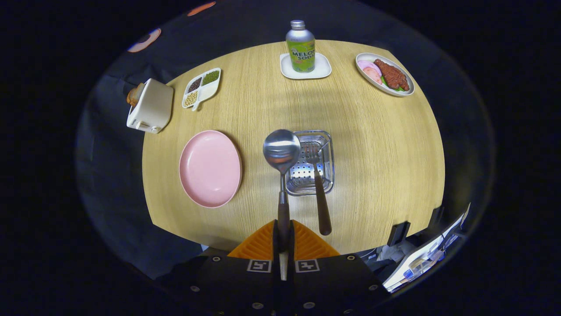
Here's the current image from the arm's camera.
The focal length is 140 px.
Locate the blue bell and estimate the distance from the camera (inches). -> I'd need a view that shows the blue bell, and this one doesn't.
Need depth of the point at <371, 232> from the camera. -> 10.2 inches
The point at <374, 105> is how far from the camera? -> 10.6 inches
